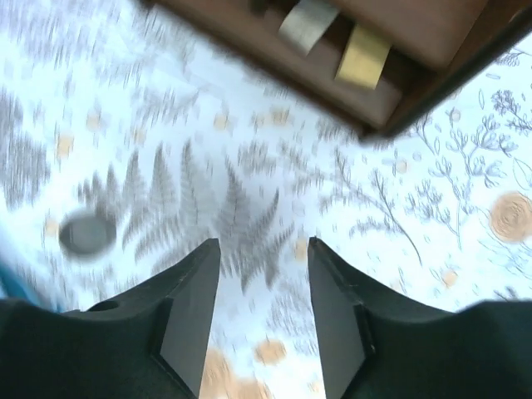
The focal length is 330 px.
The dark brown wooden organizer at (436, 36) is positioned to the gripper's right.
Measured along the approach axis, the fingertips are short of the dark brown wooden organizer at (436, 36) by 72 millimetres.
